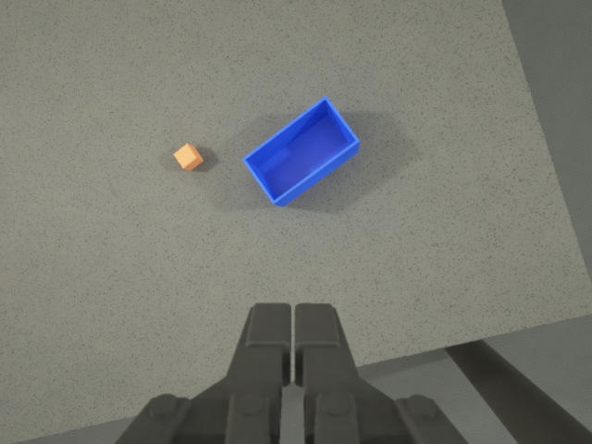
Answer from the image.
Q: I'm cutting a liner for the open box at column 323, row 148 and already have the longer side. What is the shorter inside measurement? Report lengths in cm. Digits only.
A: 6.1
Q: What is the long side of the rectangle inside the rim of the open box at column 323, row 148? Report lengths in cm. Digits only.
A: 11.8
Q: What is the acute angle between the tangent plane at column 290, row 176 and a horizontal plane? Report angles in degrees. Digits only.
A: 0
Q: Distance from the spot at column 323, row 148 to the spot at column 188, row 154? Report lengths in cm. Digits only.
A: 18.1
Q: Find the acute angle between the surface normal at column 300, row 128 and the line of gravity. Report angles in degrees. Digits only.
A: 90
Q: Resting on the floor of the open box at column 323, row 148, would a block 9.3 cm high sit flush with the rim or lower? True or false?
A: False
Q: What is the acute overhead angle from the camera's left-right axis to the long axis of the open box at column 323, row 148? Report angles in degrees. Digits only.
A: 35
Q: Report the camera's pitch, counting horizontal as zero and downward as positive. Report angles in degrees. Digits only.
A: 82
